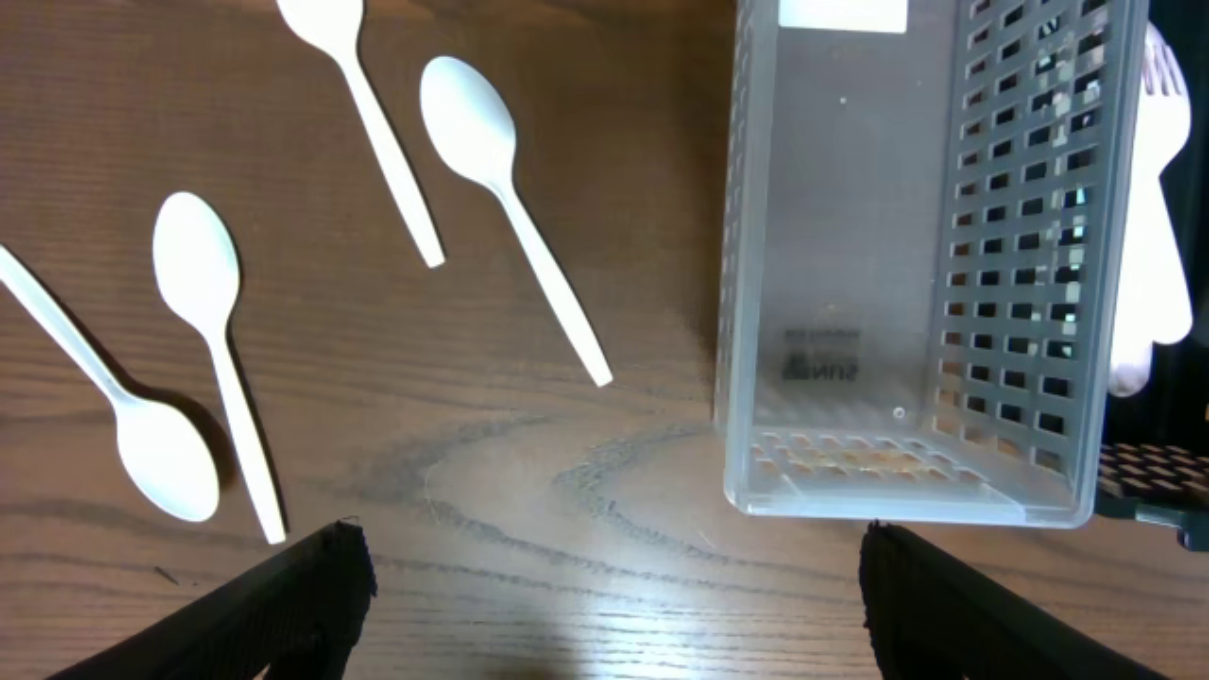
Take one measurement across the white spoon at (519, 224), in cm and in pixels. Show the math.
True size ~ 16.8 cm
Endpoints: (436, 58), (599, 385)
Size in the image = sqrt((599 - 436)**2 + (385 - 58)**2) = 365 px
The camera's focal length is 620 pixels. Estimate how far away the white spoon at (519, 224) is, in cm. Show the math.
Depth = focal length * true size / size in the image = 620 * 16.8 / 365 = 28.5 cm
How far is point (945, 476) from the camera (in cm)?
23.9
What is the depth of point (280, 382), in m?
0.287
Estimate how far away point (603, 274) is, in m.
0.289
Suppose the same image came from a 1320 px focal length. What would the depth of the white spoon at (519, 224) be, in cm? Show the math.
Depth = focal length * true size / size in the image = 1320 * 16.8 / 365 = 60.8 cm
